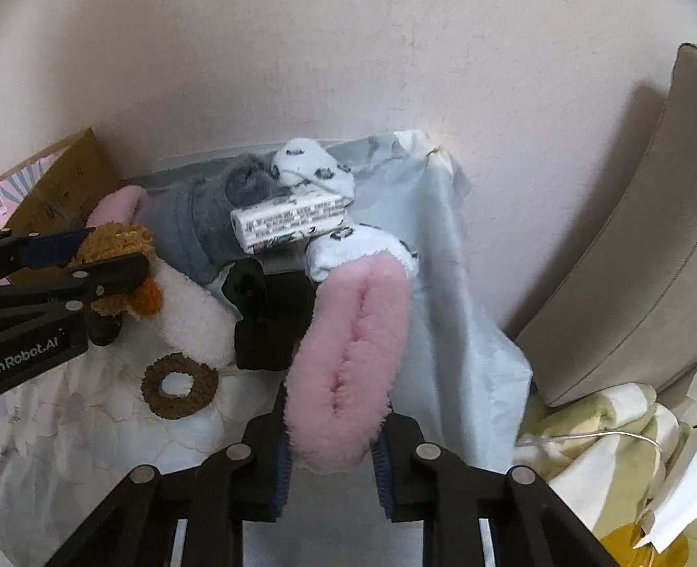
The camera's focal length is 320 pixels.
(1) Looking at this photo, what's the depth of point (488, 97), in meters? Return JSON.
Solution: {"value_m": 0.211}
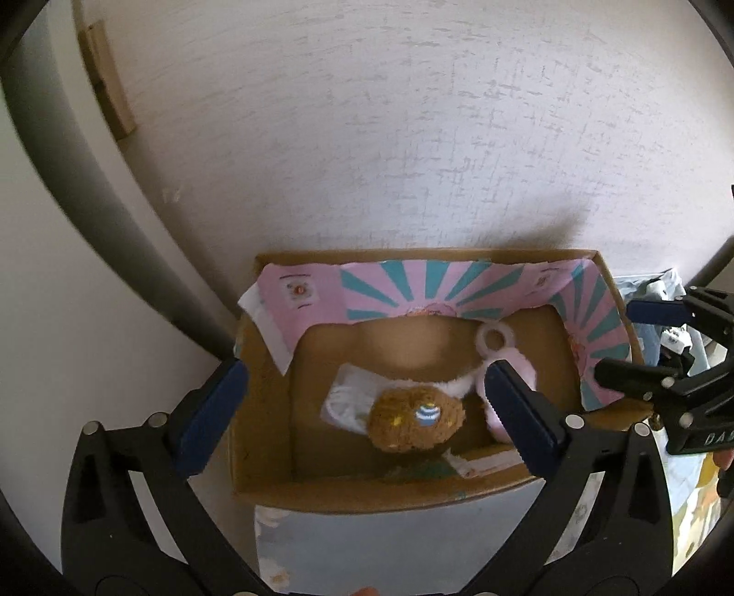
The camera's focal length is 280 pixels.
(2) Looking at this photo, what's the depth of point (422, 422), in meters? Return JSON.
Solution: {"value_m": 0.179}
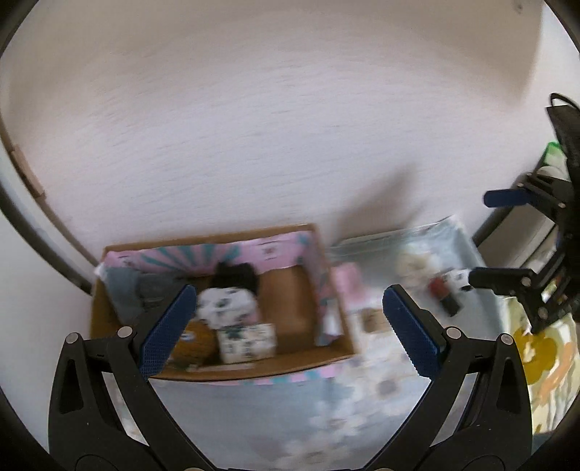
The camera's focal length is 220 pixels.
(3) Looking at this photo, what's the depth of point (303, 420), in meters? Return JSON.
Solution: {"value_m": 0.235}
